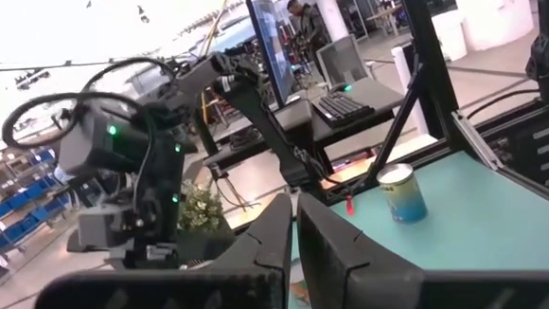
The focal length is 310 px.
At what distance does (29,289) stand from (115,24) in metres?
3.681

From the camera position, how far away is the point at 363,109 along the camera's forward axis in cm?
112.8

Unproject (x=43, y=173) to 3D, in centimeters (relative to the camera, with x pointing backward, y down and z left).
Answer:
(-487.4, 31.8, 379.9)

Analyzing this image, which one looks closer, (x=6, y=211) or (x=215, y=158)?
(x=215, y=158)

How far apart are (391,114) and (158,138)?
0.950 m

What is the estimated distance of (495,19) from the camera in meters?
3.874

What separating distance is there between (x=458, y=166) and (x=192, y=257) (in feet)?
2.070

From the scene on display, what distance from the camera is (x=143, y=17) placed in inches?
173.55

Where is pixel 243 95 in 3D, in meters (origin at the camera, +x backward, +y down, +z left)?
(-0.599, -0.116, 0.061)

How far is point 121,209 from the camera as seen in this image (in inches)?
11.22

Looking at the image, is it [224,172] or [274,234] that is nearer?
[274,234]

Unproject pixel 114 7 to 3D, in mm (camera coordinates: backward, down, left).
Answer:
(-4270, -2106, 2298)

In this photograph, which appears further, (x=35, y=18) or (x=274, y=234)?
(x=35, y=18)

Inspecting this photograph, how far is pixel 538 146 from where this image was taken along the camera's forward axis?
726 millimetres

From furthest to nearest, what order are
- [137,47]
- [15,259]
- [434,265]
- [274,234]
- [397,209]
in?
[15,259] → [137,47] → [397,209] → [434,265] → [274,234]

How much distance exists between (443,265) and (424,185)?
0.242 m

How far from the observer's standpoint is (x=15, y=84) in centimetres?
437.5

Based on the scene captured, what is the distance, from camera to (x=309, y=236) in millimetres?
84

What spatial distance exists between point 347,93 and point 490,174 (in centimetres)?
90.1

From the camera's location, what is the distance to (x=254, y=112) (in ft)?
2.063

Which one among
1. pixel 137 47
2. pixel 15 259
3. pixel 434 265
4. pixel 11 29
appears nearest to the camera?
pixel 434 265

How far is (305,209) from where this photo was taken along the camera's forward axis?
0.092 meters

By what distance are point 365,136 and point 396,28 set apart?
4378 millimetres
